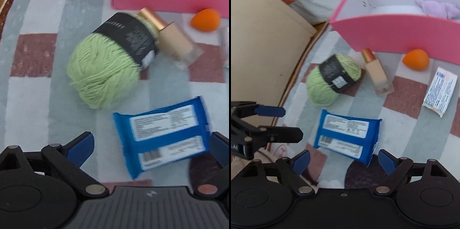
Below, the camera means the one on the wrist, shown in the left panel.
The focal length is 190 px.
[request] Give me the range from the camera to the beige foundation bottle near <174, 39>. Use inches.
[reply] around 9.3 in
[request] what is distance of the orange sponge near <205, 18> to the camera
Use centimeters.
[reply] around 24.9 cm
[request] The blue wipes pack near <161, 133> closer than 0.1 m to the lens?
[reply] no
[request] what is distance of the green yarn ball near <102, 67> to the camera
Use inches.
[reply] around 7.3 in
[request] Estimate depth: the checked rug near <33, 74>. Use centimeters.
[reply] around 24.8 cm
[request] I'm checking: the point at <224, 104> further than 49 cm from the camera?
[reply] no
